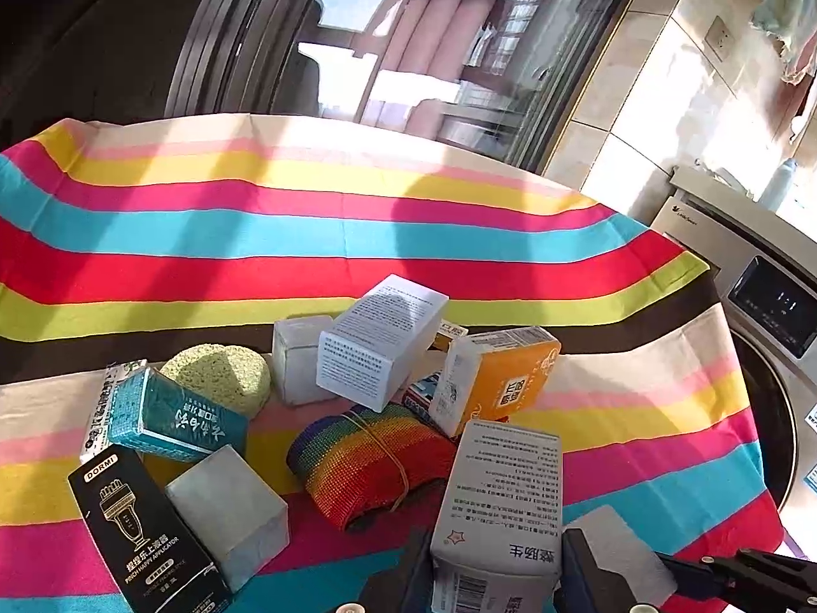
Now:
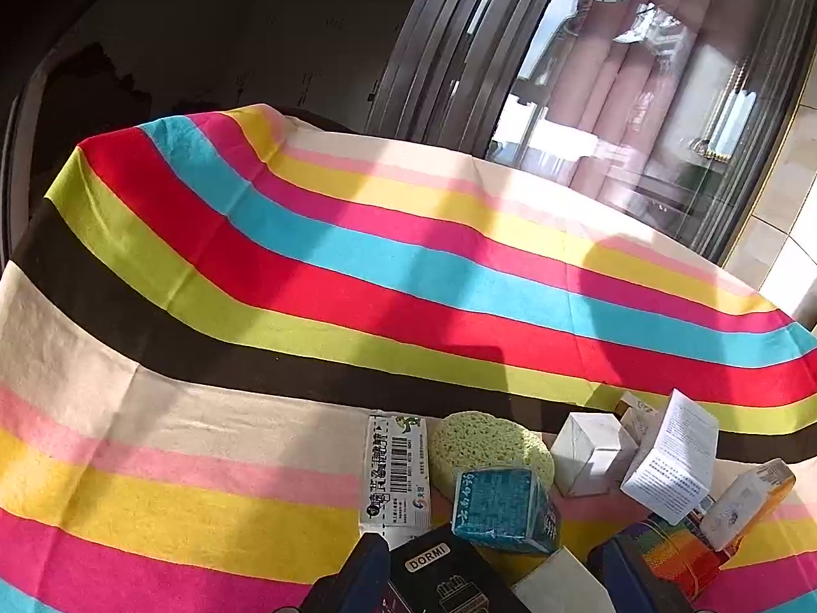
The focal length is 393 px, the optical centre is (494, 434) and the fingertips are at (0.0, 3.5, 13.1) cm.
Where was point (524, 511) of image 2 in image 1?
[138, 405]
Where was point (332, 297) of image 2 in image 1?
[113, 277]
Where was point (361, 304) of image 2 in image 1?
[137, 276]
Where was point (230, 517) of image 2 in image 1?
[20, 482]
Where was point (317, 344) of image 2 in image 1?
[97, 322]
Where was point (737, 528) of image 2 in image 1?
[461, 404]
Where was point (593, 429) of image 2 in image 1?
[293, 330]
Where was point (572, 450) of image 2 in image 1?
[278, 357]
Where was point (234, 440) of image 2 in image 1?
[28, 421]
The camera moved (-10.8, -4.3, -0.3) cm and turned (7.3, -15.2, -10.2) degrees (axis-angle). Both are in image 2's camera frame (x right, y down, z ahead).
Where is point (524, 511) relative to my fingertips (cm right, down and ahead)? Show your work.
In image 1: (138, 405)
Lens distortion: too large to triangulate
Estimated depth: about 13.5 cm
Right of the camera = (x - centre x) * depth / focal length = (524 - 494) * 13.5 / 393 = 1.0 cm
Down from the camera = (y - centre y) * depth / focal length = (511 - 434) * 13.5 / 393 = 2.6 cm
From the fingertips = (right, down, depth) - fingertips = (1.0, 2.6, 13.5) - (0.0, 3.5, 13.1) = (1.0, -0.9, 0.4) cm
Between the fingers? maybe
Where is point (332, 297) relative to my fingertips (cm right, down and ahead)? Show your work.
In image 1: (113, 277)
Lens distortion: too large to triangulate
Estimated depth: about 29.9 cm
Right of the camera: about -13.7 cm
Down from the camera: about -11.6 cm
From the fingertips = (right, down, depth) - fingertips = (-13.7, -11.6, 29.9) - (0.0, 3.5, 13.1) = (-13.7, -15.1, 16.8) cm
Between the fingers? no
